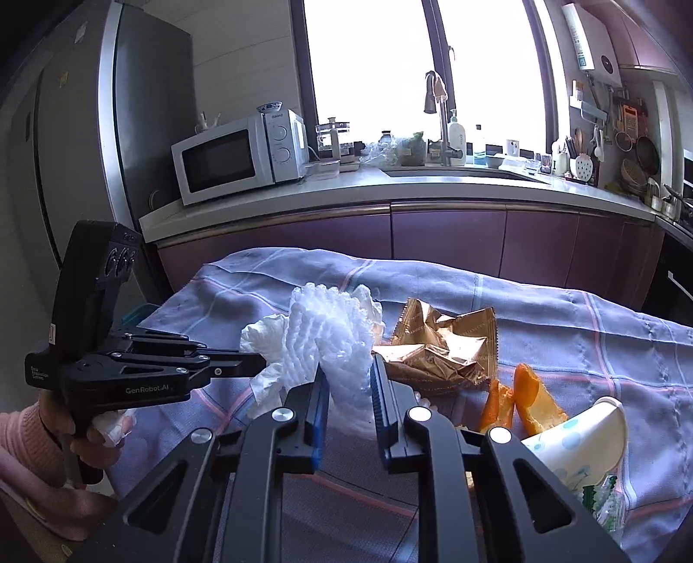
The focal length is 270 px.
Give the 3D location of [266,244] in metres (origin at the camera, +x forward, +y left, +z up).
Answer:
(0.671, 0.217, 0.149)

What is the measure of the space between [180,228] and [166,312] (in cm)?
41.5

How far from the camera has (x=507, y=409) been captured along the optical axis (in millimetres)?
161

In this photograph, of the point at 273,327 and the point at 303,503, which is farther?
the point at 273,327

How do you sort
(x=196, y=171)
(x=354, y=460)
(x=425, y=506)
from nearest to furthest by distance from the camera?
(x=425, y=506)
(x=354, y=460)
(x=196, y=171)

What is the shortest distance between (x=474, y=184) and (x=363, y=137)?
0.712m

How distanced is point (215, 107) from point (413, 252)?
3.663ft

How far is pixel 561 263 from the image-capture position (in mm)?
699

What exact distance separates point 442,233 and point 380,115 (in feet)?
2.616

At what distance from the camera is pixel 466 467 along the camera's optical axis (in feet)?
0.211

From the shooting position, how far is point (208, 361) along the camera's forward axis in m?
0.159

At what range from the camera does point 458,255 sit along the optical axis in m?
0.692

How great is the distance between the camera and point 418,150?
937 millimetres

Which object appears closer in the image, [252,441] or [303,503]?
[252,441]

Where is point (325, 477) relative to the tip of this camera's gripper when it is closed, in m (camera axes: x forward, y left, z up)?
(0.025, 0.017, -0.086)

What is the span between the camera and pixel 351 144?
0.975 m

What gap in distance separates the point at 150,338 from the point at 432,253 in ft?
2.186

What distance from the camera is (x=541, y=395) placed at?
154 mm

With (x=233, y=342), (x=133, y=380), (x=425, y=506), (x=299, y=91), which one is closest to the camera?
(x=425, y=506)

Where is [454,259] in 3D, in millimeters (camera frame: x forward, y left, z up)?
(698, -295, 115)

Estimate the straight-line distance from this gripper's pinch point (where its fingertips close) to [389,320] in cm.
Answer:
16.9

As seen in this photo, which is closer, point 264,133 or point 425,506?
point 425,506

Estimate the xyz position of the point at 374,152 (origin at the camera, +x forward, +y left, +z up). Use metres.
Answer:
(1.011, -0.112, 0.633)

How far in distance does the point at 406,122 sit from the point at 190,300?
120.9 centimetres

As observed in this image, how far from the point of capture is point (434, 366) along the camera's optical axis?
184mm

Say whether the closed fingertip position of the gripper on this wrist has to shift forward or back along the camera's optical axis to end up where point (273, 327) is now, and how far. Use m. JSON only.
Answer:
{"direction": "forward", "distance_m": 0.073}

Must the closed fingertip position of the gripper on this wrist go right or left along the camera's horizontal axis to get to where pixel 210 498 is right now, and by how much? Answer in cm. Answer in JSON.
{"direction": "left", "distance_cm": 3.9}
